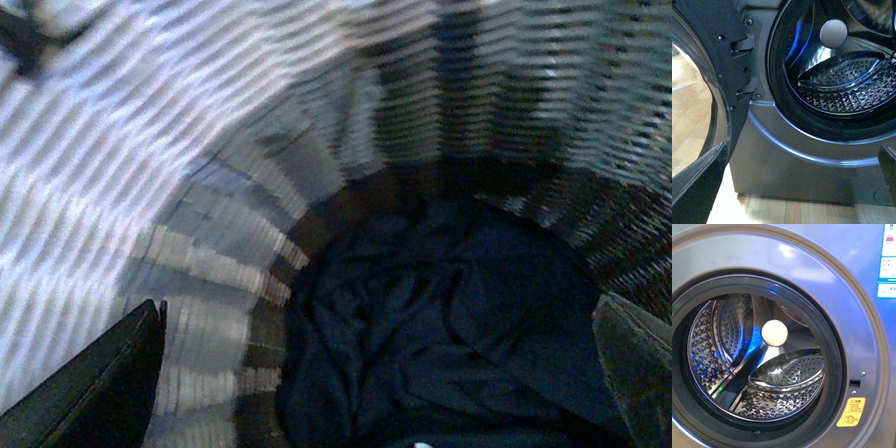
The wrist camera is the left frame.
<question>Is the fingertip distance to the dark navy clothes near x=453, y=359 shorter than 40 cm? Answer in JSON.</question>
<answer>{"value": true}</answer>
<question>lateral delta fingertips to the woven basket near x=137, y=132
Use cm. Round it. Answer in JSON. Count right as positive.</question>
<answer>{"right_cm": -8}</answer>
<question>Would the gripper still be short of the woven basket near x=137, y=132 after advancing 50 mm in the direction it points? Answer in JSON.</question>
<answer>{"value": true}</answer>
